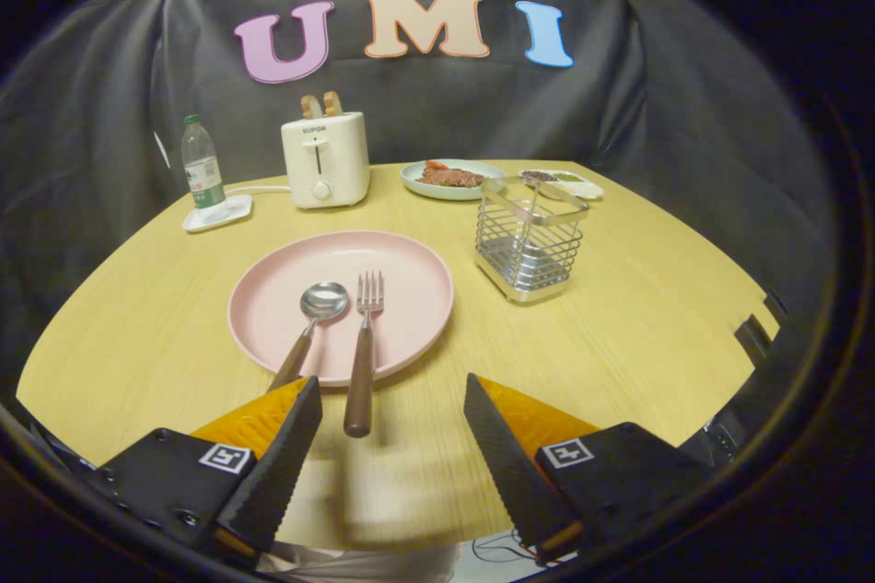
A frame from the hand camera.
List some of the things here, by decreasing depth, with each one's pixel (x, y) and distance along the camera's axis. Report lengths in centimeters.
plate of meat: [444, 179]; 49.1 cm
green plastic bottle: [203, 175]; 43.2 cm
white toaster: [327, 159]; 43.0 cm
pink plate: [265, 319]; 26.5 cm

